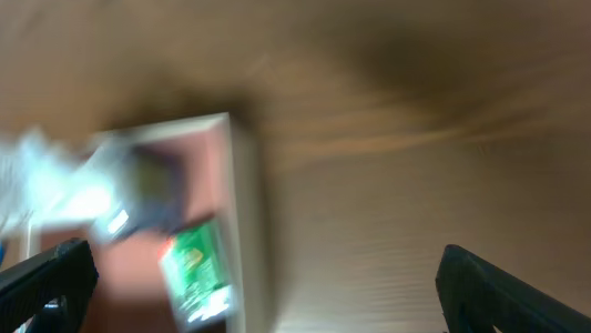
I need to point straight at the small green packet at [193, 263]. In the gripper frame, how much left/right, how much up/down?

Left: 0.063m, down: 0.168m.

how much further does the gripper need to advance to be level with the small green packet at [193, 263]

0.181m.

